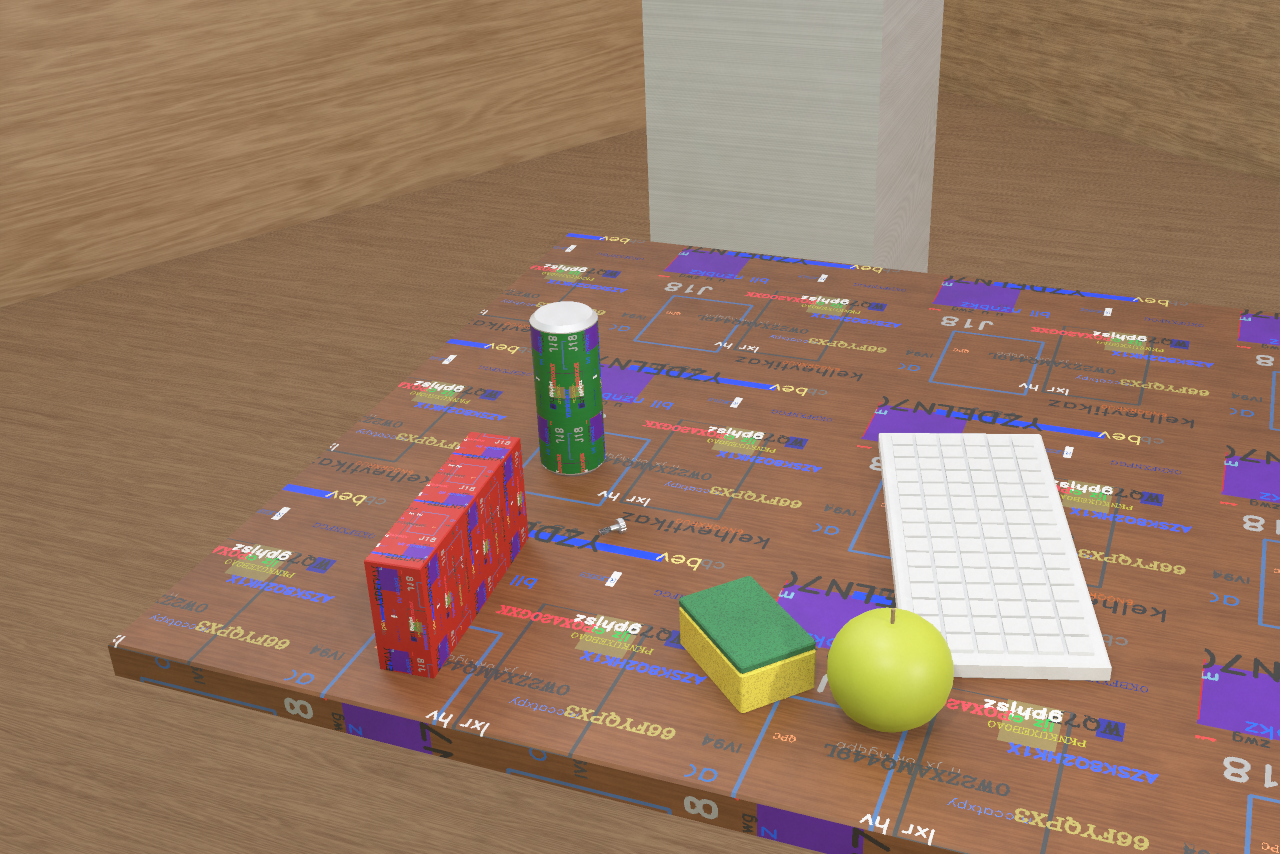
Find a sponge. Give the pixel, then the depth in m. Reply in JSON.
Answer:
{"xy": [747, 643], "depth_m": 0.947}

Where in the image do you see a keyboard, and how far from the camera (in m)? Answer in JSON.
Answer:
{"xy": [989, 555], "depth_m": 1.060}

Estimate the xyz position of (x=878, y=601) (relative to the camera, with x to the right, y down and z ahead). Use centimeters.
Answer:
(16.6, 12.2, 104.6)

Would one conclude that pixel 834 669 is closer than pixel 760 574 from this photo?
Yes

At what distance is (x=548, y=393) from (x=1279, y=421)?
60.6 cm

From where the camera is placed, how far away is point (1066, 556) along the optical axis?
105.6cm

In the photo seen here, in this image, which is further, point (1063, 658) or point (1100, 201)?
point (1100, 201)

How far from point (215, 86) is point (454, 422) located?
9.958ft

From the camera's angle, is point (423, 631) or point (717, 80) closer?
point (423, 631)

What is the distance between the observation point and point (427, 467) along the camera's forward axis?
1.230 m

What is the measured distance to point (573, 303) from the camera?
3.868 ft

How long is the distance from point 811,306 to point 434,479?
55.8 cm

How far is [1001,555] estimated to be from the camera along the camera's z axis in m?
1.060

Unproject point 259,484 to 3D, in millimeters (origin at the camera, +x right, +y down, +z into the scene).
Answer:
(-773, 117, 3050)

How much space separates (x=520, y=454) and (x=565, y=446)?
0.101 meters

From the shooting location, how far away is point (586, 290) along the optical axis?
153.1cm

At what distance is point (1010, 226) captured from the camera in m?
4.113

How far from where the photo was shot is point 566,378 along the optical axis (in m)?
1.161

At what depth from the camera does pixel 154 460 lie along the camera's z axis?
3.152 m
